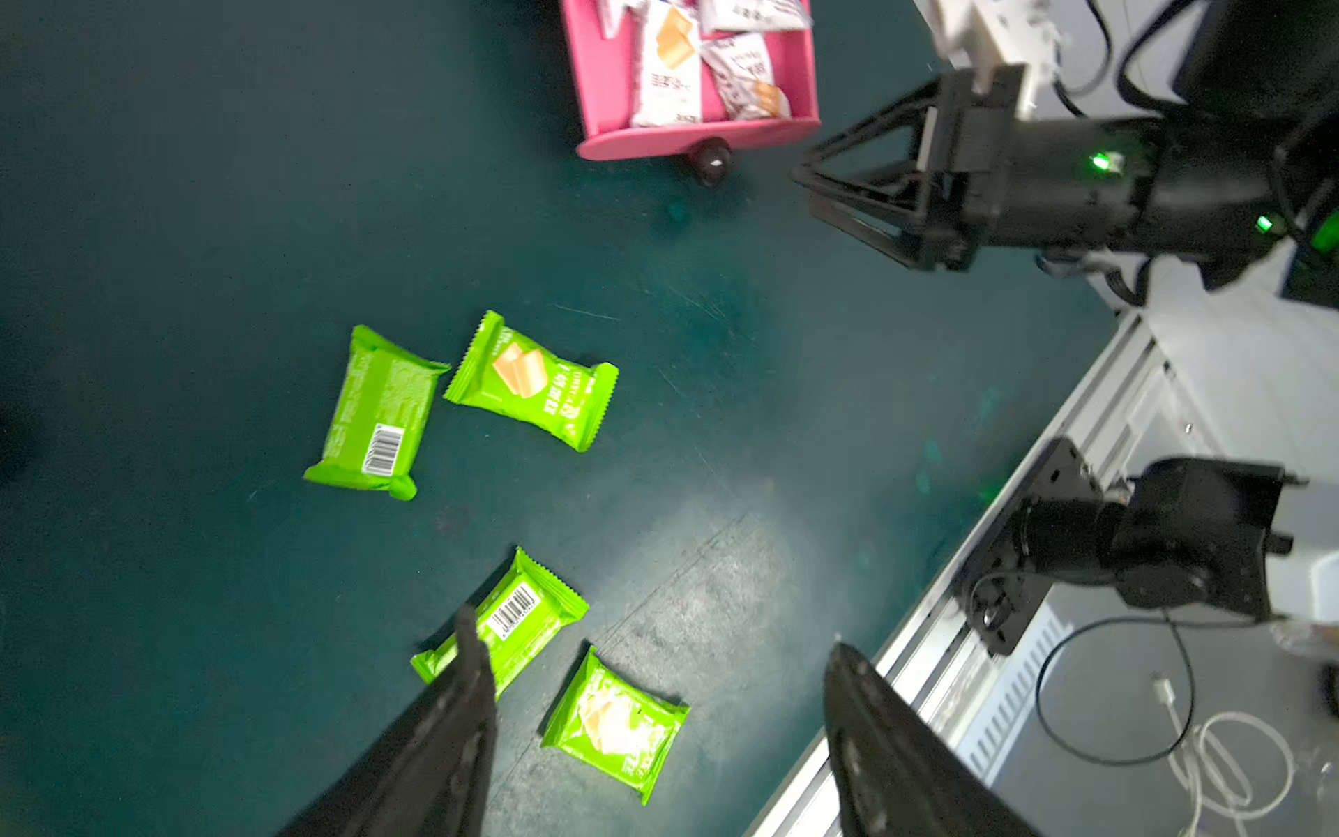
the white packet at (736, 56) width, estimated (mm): 40
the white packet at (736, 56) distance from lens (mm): 307
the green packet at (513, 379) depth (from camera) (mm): 273
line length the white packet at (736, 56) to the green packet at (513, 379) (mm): 243
